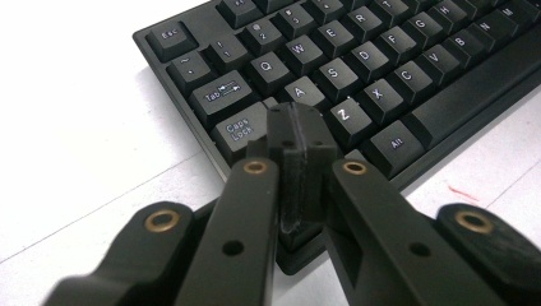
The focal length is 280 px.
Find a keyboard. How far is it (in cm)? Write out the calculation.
Location: (410, 69)
Edge pixels: (169, 94), (523, 94)
Span in the image = 523 - 169 = 354 px
Physical span ≈ 16.2 cm
Depth = focal length · physical span / span in the image = 280 · 16.2 / 354 = 12.8 cm
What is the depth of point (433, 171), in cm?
12.4
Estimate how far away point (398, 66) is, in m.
0.130
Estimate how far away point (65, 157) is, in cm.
12.0
